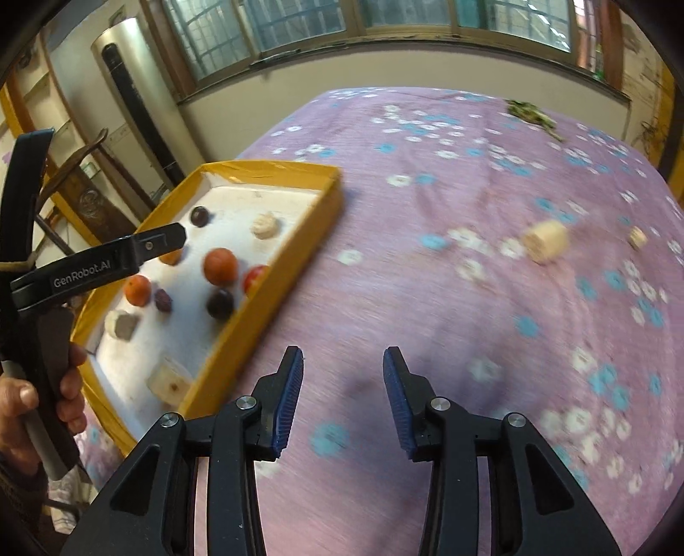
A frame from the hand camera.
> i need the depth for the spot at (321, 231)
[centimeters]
The depth is 23.1 cm.
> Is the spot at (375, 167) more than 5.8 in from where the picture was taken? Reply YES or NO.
YES.
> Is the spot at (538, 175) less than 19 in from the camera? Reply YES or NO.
YES.
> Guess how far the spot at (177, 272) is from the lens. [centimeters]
25.7 cm or so.
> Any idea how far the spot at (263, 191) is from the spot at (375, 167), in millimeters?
About 143 mm.
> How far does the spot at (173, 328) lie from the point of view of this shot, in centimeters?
Around 21.5 cm.
